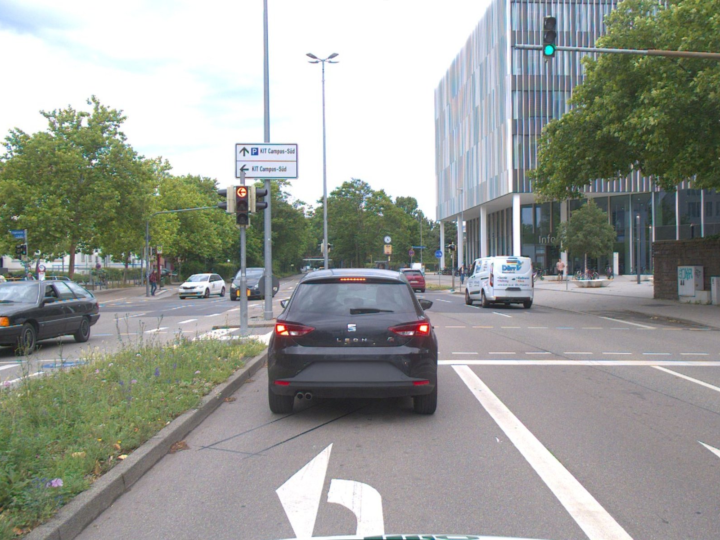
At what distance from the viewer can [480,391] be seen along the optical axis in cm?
882

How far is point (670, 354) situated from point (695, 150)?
981cm

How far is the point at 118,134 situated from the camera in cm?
5082

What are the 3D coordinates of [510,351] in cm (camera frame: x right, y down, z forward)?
(268, 138, 1282)

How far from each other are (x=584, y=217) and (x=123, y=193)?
33.0m

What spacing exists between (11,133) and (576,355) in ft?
148

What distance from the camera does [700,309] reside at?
23375 millimetres

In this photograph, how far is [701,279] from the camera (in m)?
26.8

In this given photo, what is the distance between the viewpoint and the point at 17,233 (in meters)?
40.5

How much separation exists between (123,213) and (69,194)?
3.69m

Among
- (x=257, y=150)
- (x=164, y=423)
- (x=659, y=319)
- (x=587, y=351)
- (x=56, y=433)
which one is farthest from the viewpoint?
(x=659, y=319)

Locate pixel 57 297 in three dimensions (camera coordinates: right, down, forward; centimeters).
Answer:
(-636, 56, 1554)

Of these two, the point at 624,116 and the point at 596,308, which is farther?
the point at 596,308

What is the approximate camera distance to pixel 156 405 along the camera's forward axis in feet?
23.3

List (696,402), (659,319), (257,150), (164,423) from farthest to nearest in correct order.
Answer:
(659,319)
(257,150)
(696,402)
(164,423)

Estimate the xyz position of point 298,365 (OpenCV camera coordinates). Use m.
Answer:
(-0.57, 0.86, 6.84)

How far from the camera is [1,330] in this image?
1395 centimetres

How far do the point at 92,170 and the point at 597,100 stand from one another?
3623cm

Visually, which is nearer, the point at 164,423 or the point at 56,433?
the point at 56,433

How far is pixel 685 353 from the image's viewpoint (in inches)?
499

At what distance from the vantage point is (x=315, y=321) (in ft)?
22.4

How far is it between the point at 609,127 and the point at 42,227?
34731 millimetres

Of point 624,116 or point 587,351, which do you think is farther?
point 624,116
